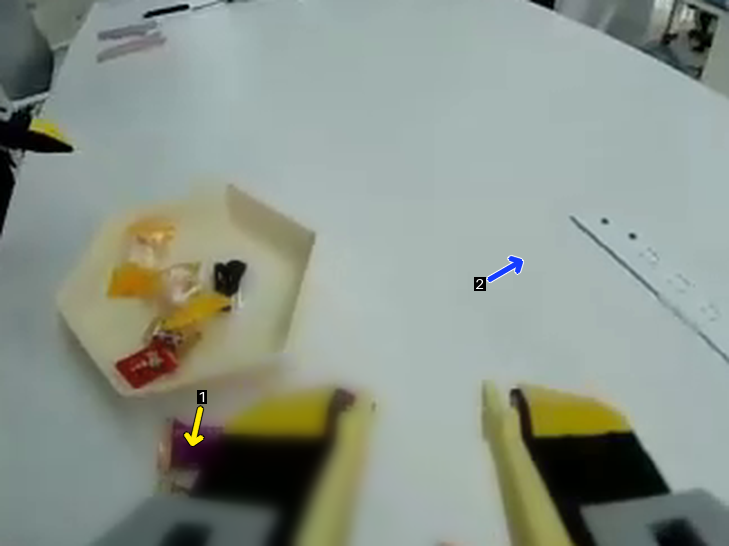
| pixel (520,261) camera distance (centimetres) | 40 |
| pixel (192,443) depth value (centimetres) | 27 |
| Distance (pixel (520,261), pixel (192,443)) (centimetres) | 30 |
